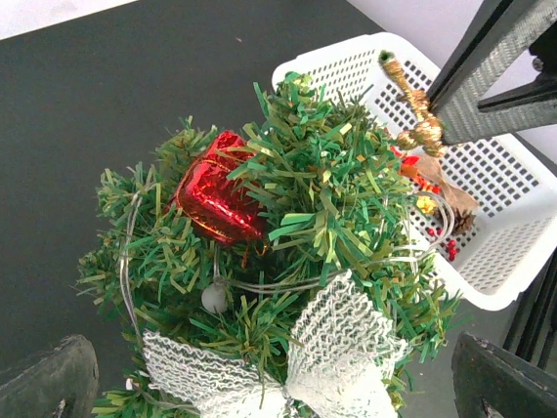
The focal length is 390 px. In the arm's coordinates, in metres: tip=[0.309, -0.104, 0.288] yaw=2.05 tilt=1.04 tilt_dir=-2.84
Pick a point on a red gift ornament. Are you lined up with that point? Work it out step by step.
Red gift ornament: at (219, 207)
Spot straight below the gripper: (229, 397)
Offset right in the picture ≈ -0.015 m
Offset up in the picture ≈ 0.060 m
Picture right, in the arm's axes = (cos(yaw), sin(yaw)) = (cos(2.05), sin(2.05)) = (-0.461, 0.887)
Picture up, in the arm's axes = (-sin(yaw), cos(yaw)) = (-0.887, -0.461)
Move = offset right · picture right + offset up · picture up = -0.015 · (-0.461, 0.887) + 0.060 · (-0.887, -0.461) = (-0.046, -0.041) m
New position = tip + move = (0.309, -0.104) + (-0.046, -0.041) = (0.263, -0.145) m
Length of the move = √((-0.046)² + (-0.041)²) = 0.062 m
Lined up (within 0.02 m)? 0.062 ≥ 0.02, so no
